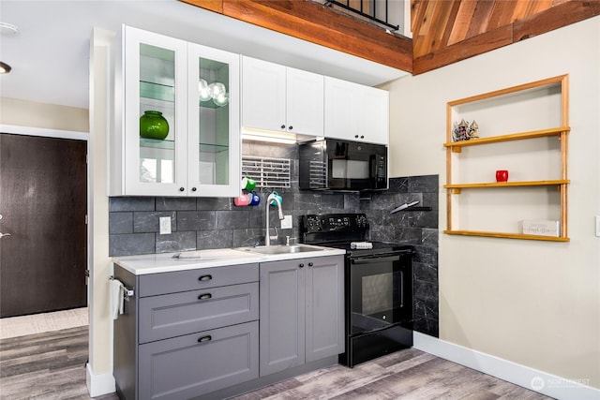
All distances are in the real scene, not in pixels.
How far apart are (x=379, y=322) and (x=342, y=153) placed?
139cm

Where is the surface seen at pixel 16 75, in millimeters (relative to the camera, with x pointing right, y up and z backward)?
(-2453, 1078, -3340)

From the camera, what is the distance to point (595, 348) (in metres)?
2.27

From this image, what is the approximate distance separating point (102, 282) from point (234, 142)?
1250mm

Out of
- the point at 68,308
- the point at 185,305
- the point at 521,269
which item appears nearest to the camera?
the point at 185,305

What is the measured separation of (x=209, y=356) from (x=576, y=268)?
2.27 meters

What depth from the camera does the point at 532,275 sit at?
8.37 feet

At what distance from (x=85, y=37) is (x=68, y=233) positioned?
272 centimetres

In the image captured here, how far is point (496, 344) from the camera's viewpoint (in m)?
2.74

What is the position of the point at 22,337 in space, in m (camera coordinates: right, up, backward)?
(-2.57, -1.27, -3.57)

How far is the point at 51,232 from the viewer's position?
4.39 meters

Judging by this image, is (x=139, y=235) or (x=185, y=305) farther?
(x=139, y=235)

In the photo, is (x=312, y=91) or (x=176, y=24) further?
(x=312, y=91)

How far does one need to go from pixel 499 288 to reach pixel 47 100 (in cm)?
471

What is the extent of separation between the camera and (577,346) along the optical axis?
2338 mm

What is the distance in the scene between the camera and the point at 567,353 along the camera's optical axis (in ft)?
7.80

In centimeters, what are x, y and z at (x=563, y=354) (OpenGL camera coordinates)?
(164, -96, -240)

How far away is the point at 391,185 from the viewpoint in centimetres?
347

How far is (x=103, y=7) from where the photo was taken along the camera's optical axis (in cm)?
219

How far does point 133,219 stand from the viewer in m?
2.61

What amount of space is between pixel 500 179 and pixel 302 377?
196cm

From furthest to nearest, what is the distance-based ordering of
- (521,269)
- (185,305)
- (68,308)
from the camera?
(68,308), (521,269), (185,305)
